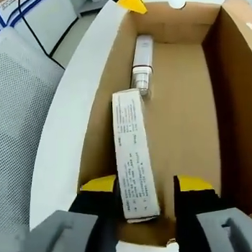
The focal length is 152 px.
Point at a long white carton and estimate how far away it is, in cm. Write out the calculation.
Location: (134, 153)
Endpoints: (116, 158), (149, 152)
Size in the image = √((149 - 116)² + (158 - 152)²) = 34 px
Actual size ≈ 2.7 cm
Distance from the camera = focal length × actual size / size in the image = 152 × 2.7 / 34 = 12.1 cm
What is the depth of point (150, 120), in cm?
19.7
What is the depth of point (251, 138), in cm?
12.6
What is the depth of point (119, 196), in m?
0.100
